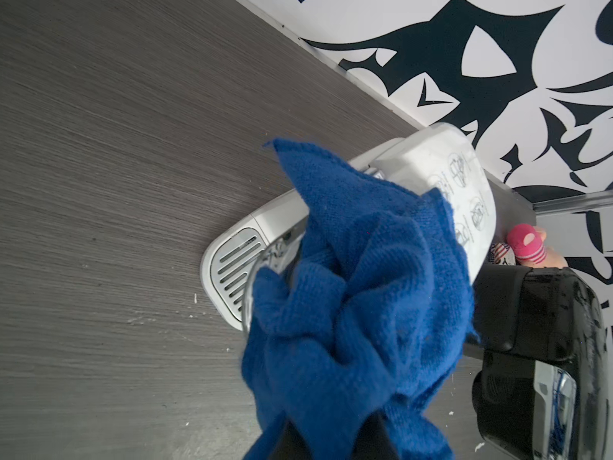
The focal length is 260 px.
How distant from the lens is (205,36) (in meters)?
0.337

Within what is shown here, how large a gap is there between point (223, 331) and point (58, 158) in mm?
227

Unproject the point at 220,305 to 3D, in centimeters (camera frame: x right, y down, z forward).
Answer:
(-9.1, 7.5, 28.9)

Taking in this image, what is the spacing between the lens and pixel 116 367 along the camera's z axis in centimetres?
26.5

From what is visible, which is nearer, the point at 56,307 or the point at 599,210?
the point at 56,307

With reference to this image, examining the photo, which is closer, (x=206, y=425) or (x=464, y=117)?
(x=206, y=425)

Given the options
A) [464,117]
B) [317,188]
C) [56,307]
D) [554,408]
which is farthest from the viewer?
[464,117]

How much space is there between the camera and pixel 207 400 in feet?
0.967

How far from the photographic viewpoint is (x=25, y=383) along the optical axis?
0.787 ft

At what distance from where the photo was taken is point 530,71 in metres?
0.385

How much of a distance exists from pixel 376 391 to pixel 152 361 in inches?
11.32

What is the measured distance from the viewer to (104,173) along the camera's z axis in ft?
0.911

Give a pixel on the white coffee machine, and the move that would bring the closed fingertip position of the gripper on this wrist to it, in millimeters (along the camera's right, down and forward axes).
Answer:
(445, 171), offset (79, -82, 57)

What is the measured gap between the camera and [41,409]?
242 mm

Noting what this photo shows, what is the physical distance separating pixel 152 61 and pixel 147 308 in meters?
0.259

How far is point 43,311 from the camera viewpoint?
24.9cm

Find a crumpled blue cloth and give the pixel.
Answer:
(351,303)

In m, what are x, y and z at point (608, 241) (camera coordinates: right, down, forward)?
(0.817, 0.031, 0.622)

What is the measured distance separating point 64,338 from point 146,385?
0.266ft
